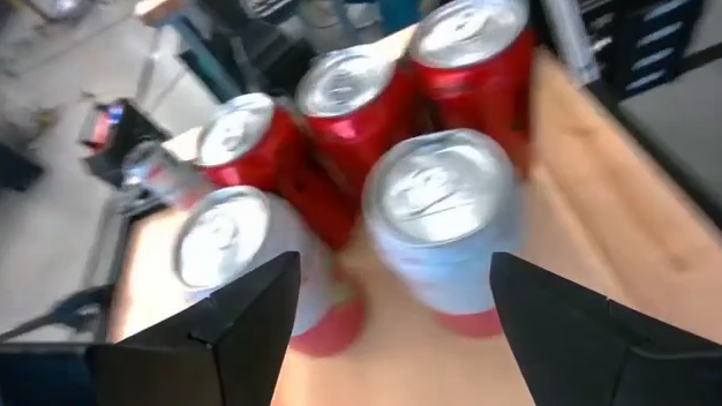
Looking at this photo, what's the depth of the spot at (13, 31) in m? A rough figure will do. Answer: 4.89
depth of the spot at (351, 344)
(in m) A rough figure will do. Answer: 0.25
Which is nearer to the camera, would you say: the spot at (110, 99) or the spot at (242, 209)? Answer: spot at (242, 209)
